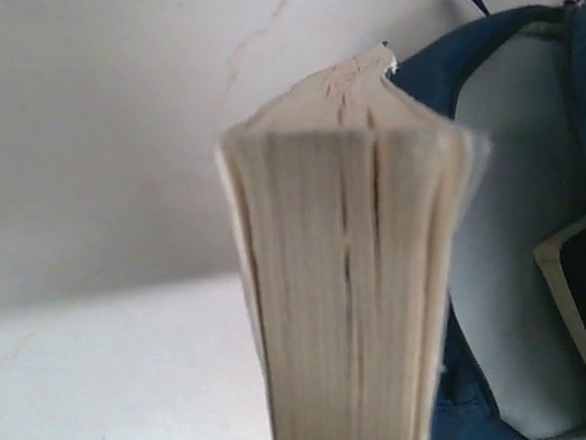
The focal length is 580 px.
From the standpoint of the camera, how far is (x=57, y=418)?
246 mm

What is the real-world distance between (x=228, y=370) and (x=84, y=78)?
15.5cm

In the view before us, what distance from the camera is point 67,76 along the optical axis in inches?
10.84

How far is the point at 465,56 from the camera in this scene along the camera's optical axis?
0.321 m

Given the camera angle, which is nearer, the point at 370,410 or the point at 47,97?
the point at 370,410

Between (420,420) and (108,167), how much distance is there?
0.822 feet

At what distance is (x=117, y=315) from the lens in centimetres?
26.6

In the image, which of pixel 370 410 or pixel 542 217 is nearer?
pixel 370 410

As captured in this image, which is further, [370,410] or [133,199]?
[133,199]

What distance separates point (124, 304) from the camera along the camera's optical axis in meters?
0.269

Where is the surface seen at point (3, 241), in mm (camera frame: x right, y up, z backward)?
(-121, -10, -249)

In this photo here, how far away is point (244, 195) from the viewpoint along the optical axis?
0.048 meters

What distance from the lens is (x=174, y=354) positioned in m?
0.275

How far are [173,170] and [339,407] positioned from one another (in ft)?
0.833

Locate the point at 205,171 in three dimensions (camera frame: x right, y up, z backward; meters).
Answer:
(-0.044, 0.024, -0.301)

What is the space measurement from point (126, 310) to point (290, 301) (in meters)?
0.234

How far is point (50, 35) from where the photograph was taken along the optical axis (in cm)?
27.5

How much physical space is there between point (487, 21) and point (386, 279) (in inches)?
12.96

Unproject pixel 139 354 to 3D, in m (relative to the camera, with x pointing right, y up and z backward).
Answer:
(-0.070, -0.062, -0.267)

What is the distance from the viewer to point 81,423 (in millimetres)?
250

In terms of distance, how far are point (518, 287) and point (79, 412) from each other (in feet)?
0.742
